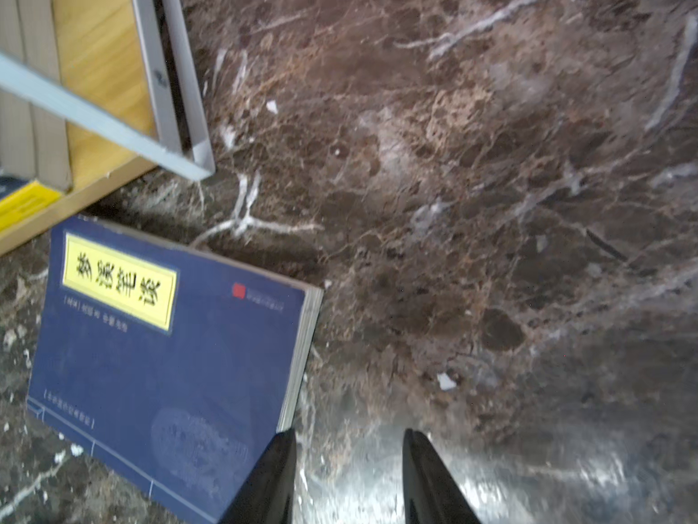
The surface at <60, 362> has a depth from the camera of 191 mm.
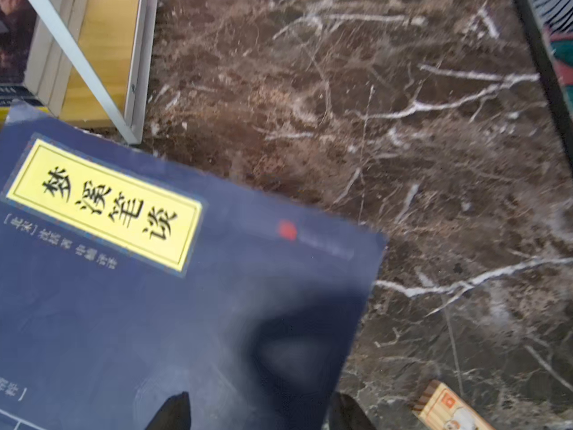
The surface at <553, 118> has a depth from the camera of 326 mm.
